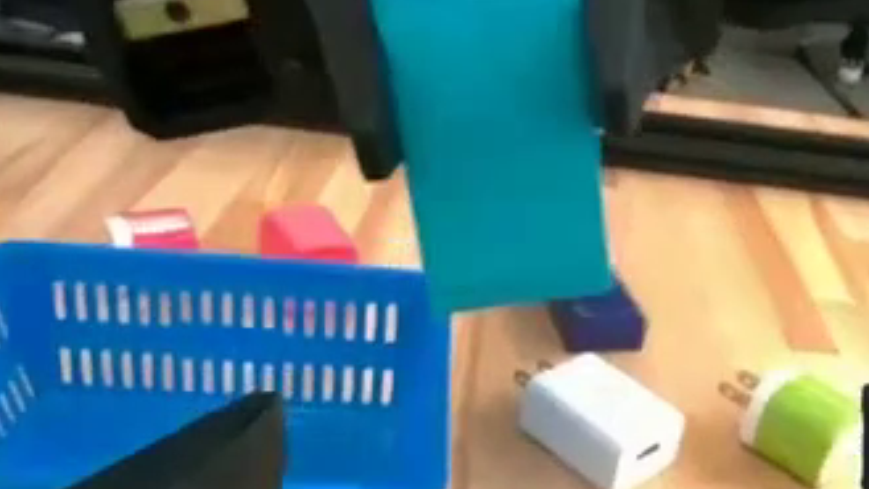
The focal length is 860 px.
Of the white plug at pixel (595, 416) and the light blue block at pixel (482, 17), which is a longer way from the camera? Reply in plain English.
Between the white plug at pixel (595, 416) and the light blue block at pixel (482, 17), the one lying at greater depth is the white plug.
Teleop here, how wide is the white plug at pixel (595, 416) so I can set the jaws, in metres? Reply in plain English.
The white plug at pixel (595, 416) measures 0.039 m across.
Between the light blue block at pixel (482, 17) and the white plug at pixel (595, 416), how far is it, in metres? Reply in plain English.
Going straight from the white plug at pixel (595, 416) to the light blue block at pixel (482, 17) covers 0.182 m.
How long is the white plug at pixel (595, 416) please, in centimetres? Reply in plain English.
The span of the white plug at pixel (595, 416) along its longest direction is 5.6 cm.
